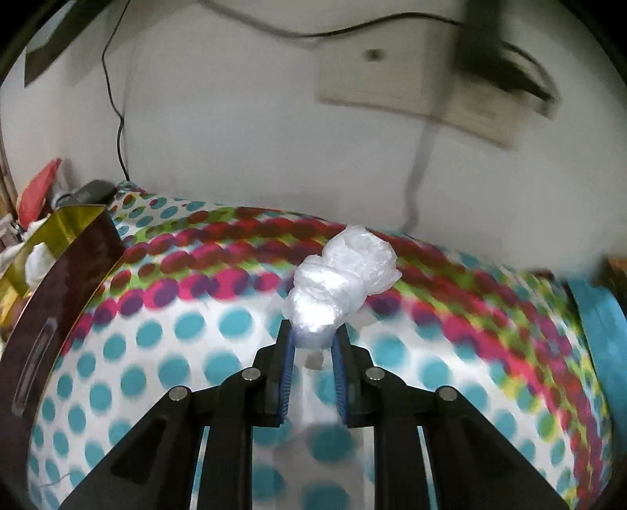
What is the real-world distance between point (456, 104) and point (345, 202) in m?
0.14

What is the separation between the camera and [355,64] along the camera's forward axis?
131mm

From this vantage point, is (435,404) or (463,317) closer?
(435,404)

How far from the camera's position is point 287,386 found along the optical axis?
0.08m

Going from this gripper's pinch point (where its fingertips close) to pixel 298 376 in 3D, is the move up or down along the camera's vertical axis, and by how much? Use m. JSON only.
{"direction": "down", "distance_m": 0.027}

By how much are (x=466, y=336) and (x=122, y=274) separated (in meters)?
0.30

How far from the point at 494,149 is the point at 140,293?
1.047 feet

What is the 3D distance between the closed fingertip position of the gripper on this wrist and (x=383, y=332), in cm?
5.1

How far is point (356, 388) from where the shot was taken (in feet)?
0.23

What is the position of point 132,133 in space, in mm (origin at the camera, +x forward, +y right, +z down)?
(222, -246, -181)

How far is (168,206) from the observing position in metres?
0.26

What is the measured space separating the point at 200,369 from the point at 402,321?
13.6 centimetres

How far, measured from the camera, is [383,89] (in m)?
0.14

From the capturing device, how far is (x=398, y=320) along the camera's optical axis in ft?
0.52

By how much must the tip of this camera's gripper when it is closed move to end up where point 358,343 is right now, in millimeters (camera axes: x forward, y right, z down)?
(16, 27, 12)

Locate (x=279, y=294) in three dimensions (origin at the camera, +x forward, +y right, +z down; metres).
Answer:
(0.172, -0.024, 0.020)

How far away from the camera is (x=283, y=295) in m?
0.17

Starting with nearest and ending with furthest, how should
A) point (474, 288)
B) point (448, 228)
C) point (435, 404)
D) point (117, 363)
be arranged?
1. point (435, 404)
2. point (117, 363)
3. point (474, 288)
4. point (448, 228)

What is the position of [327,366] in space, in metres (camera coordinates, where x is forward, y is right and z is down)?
(0.134, 0.008, 0.059)

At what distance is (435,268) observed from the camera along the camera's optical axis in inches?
7.62

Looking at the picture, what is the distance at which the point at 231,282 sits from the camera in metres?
0.18

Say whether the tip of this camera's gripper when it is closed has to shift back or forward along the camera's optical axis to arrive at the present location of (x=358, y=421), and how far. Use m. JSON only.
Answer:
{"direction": "back", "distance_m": 0.068}

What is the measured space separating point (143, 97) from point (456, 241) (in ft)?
1.29

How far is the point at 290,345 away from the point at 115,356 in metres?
0.14

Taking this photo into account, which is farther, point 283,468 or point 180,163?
point 180,163

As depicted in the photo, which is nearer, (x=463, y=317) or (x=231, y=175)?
(x=463, y=317)

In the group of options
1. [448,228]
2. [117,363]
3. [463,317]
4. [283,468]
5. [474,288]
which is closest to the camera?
[283,468]
